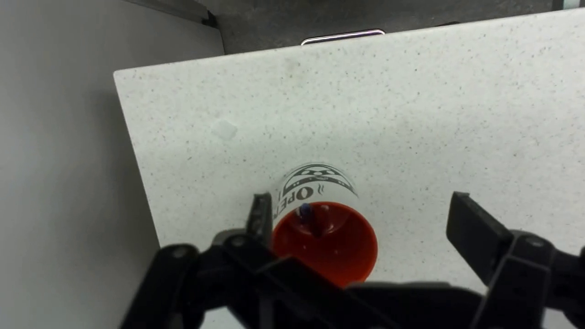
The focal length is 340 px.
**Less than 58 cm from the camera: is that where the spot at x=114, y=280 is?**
yes

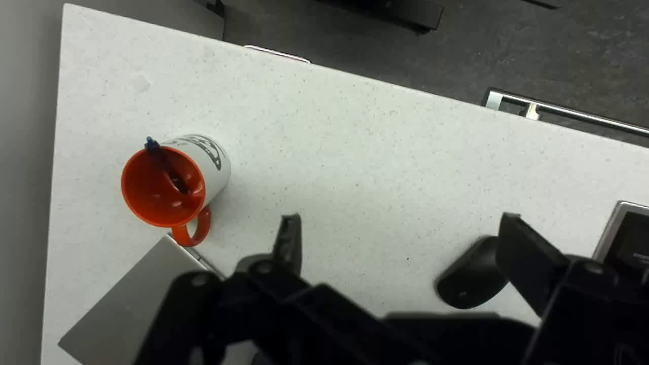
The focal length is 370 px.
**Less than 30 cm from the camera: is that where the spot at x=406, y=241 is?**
no

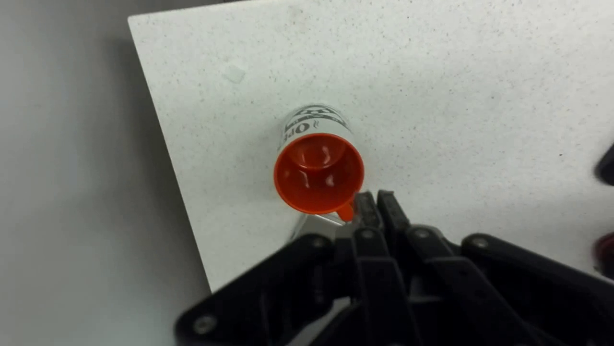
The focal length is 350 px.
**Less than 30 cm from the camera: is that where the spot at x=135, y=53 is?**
no

